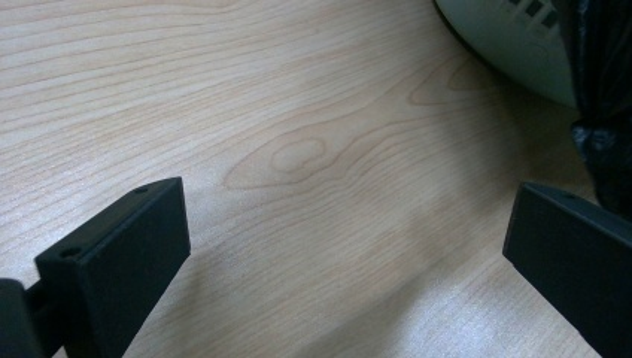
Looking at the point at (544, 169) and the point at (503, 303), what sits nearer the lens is the point at (503, 303).
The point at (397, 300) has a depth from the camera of eleven centimetres.
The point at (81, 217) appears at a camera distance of eleven centimetres.
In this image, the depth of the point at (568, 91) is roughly seventeen centimetres.
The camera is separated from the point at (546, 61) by sixteen centimetres.
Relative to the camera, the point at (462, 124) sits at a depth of sixteen centimetres.
